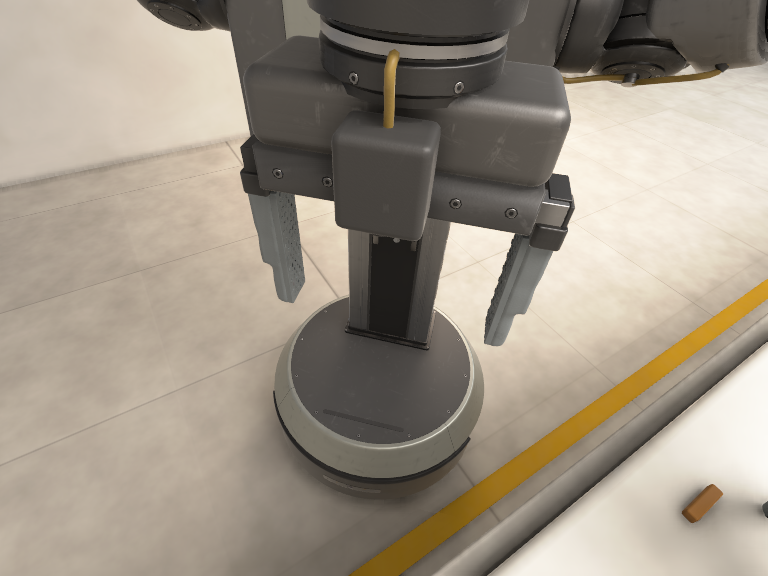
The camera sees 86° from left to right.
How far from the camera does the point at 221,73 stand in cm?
211.5

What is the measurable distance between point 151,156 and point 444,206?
2.484 metres

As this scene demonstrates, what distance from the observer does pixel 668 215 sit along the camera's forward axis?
2032mm

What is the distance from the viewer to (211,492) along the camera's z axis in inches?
41.22

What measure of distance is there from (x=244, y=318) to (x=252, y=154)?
1355 mm

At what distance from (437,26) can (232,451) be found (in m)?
1.216

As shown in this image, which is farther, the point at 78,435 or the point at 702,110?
the point at 702,110

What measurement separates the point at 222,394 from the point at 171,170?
140.0 centimetres

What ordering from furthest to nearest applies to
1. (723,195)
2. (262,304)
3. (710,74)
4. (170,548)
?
1. (723,195)
2. (262,304)
3. (170,548)
4. (710,74)

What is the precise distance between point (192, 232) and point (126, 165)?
729mm

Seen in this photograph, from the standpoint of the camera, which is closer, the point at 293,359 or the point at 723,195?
the point at 293,359

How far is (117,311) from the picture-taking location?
1443 mm

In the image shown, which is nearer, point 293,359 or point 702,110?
point 293,359

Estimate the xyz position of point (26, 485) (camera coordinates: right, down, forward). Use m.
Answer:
(-0.905, 0.500, 1.038)

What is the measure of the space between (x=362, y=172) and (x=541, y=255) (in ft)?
0.299

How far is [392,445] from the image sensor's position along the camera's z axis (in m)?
0.896

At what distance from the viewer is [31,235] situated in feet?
5.583

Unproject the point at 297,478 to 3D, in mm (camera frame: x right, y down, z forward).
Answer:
(-228, 502, 1081)

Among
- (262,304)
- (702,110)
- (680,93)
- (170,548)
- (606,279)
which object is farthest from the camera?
(680,93)

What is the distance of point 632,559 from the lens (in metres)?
0.308

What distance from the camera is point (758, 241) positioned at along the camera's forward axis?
191.6cm

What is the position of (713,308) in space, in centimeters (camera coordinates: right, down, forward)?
(128.1, 8.0, 159.4)

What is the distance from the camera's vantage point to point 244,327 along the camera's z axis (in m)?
1.421
